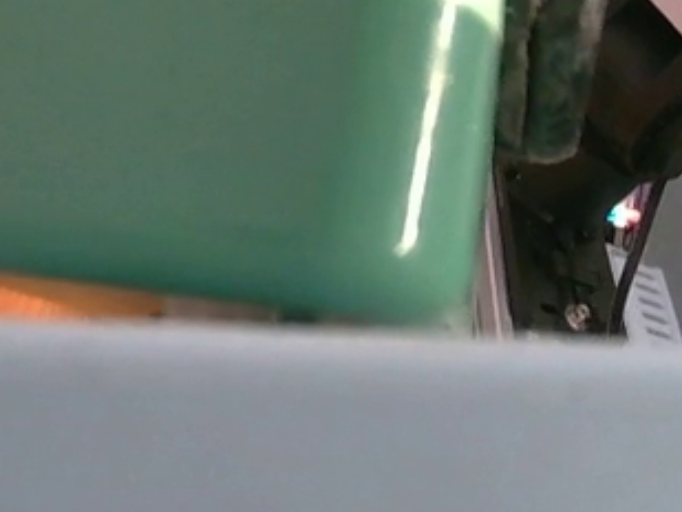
What's the camera's distance to the spot at pixel (577, 171)? No need to be exact. Answer: 47cm
Estimate the distance between the camera and the spot at pixel (316, 9). No need to be exact. Answer: 4cm
Does the spot at pixel (621, 186) or the spot at pixel (96, 7) sit farther from the camera? Answer: the spot at pixel (621, 186)
how far is the spot at pixel (96, 7) from the spot at pixel (316, 9) in real life
No need to be exact. Answer: 1cm
